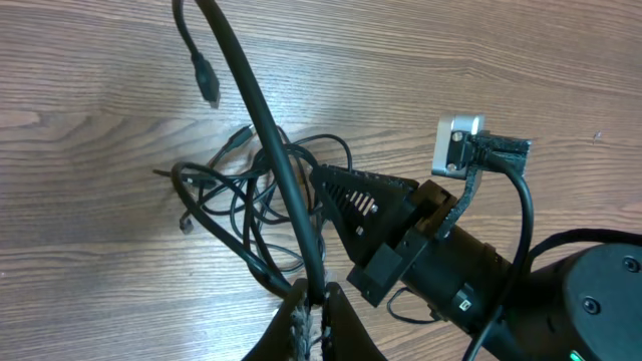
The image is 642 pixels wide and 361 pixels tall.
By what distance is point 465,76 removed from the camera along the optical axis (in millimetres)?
451

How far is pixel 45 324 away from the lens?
0.310 m

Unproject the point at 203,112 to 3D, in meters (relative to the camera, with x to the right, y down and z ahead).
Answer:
(-0.123, -0.071, 0.338)

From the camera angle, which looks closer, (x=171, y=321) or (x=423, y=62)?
(x=171, y=321)

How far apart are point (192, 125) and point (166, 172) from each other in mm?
55

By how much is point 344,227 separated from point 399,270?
0.061 metres

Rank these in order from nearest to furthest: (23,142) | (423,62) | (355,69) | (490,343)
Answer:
(490,343) → (23,142) → (355,69) → (423,62)

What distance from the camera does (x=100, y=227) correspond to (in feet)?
1.038

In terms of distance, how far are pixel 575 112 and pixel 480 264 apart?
1.622 feet

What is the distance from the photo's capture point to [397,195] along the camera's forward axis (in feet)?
0.717

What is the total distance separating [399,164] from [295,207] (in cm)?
35.5

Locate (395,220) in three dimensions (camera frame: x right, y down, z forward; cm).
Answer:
(4.9, 2.6, 21.8)

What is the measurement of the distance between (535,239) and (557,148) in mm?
154

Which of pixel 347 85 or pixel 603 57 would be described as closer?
pixel 347 85

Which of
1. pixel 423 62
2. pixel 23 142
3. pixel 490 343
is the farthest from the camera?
pixel 423 62

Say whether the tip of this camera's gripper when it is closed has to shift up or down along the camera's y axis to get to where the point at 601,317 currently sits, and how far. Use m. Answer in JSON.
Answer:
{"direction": "down", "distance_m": 0.021}

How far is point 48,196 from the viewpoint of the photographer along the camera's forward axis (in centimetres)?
29.8

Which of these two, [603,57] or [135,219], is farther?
[603,57]

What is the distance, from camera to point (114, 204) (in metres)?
0.318

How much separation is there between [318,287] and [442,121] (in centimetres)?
14.5

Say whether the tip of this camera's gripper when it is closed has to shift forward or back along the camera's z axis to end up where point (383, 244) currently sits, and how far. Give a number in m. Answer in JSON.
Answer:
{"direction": "forward", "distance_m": 0.108}

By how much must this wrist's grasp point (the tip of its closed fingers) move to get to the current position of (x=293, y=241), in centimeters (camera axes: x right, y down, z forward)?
(-3.3, 3.8, 29.5)

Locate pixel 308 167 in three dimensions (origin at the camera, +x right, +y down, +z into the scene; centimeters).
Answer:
(-1.6, -1.5, 37.9)

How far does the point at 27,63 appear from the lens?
28.3cm

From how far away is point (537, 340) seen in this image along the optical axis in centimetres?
16.1

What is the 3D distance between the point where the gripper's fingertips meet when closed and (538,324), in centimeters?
13.0

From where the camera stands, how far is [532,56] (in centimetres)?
49.1
